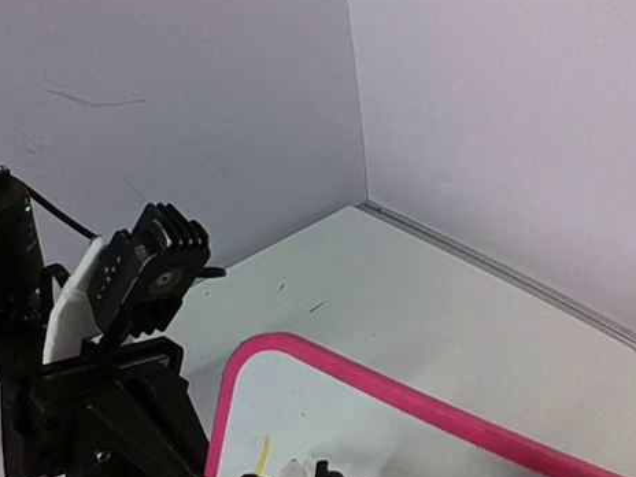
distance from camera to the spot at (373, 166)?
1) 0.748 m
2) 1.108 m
1
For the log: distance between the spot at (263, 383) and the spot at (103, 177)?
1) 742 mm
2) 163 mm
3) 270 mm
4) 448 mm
4
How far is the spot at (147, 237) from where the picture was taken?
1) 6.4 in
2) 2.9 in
1
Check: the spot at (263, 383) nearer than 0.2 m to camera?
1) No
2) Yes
2
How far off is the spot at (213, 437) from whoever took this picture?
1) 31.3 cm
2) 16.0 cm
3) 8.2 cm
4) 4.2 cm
2
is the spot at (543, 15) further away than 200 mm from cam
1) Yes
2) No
1
